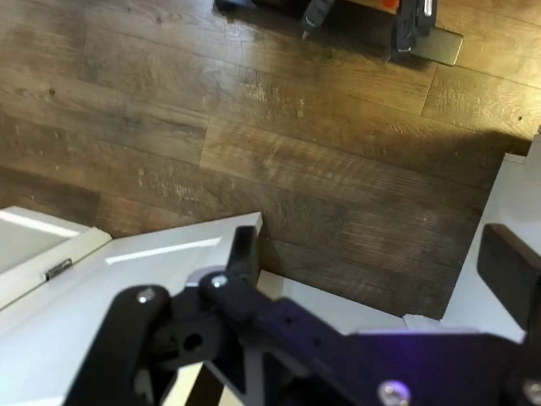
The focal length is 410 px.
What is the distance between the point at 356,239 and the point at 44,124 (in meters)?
1.000

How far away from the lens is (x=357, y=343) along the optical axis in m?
0.082

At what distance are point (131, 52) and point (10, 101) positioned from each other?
0.395 metres

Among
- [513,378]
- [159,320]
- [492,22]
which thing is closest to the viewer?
[513,378]

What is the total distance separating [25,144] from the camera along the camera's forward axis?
1288 millimetres

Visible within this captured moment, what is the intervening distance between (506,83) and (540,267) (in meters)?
1.238

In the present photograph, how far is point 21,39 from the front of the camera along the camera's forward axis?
48.44 inches

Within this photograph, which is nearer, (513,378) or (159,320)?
(513,378)

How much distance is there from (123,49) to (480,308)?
1233 mm

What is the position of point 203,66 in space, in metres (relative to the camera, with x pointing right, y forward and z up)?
(-0.190, 1.201, 0.392)

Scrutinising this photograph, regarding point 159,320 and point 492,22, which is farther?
point 492,22

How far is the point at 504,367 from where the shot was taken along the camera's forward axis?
0.272 feet

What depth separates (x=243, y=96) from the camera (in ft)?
3.967

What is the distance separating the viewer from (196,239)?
1.145 metres

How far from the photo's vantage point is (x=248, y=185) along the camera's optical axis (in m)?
1.262

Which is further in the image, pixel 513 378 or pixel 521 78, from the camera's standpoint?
pixel 521 78

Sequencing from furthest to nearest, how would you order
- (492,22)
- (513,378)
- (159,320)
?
1. (492,22)
2. (159,320)
3. (513,378)

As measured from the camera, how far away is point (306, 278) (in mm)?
1311

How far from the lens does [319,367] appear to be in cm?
7.7

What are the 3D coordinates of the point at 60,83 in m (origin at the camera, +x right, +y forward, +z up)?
(-0.610, 1.244, 0.347)

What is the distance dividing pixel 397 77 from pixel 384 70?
0.042 m

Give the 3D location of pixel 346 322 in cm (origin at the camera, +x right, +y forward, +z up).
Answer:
(22.2, 118.8, -34.6)

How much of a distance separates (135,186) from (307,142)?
0.539 meters
